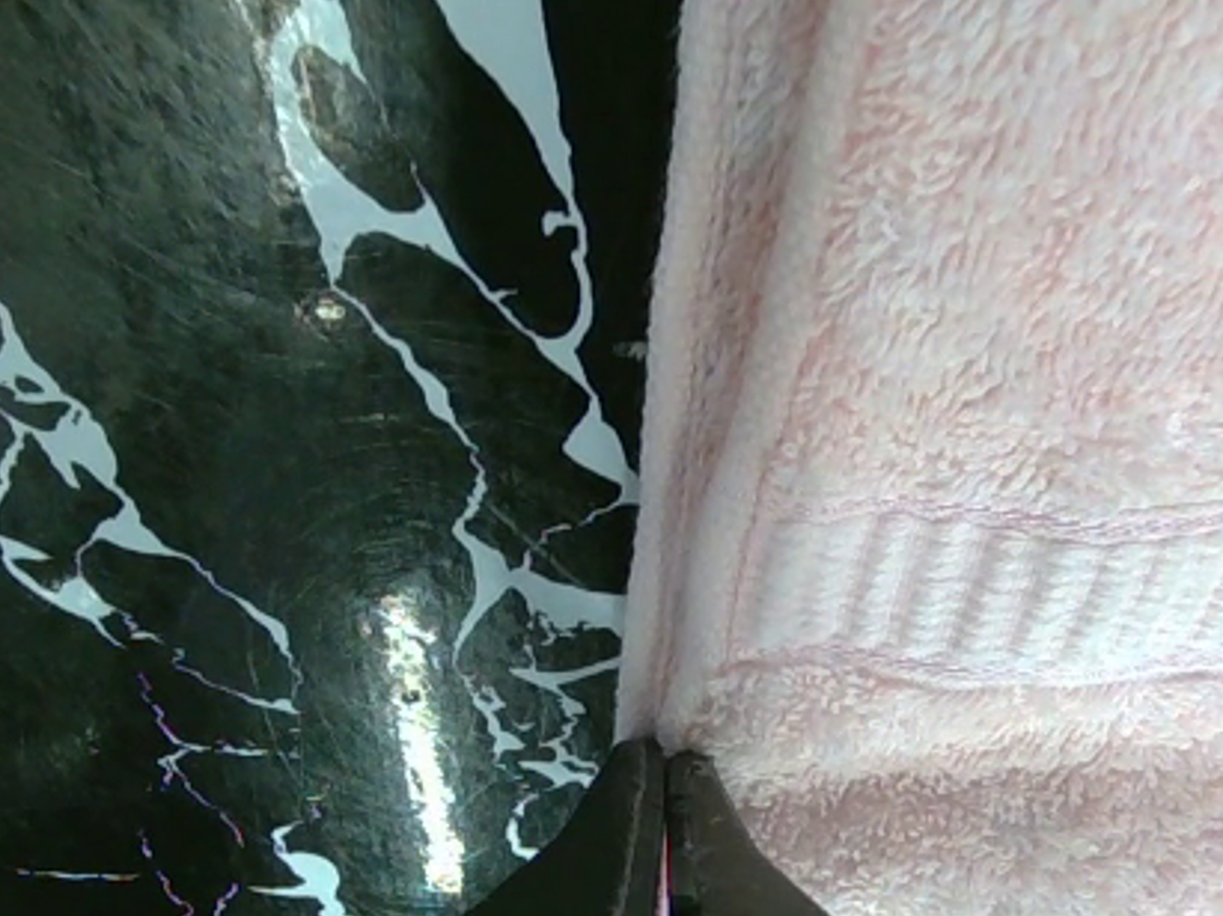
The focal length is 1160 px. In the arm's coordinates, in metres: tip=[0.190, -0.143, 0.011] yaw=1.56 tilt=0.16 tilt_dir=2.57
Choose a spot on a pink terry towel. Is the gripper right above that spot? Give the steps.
Pink terry towel: at (1132, 566)
Spot straight below the gripper: (666, 766)
Gap right in the image ≈ 0.052 m
Gap up in the image ≈ 0.035 m
Image right, in the arm's axes = (cos(yaw), sin(yaw)) = (cos(1.56), sin(1.56)) = (0.011, 1.000)
Image up, in the arm's axes = (-sin(yaw), cos(yaw)) = (-1.000, 0.011)
Move = gap right * image right + gap up * image up = 0.052 * (0.011, 1.000) + 0.035 * (-1.000, 0.011) = (-0.034, 0.052) m
New position = tip + move = (0.190, -0.143) + (-0.034, 0.052) = (0.156, -0.091) m
Length of the move = sqrt((-0.034)^2 + 0.052^2) = 0.062 m
Lined up (within 0.02 m)? 0.062 >= 0.02, so no
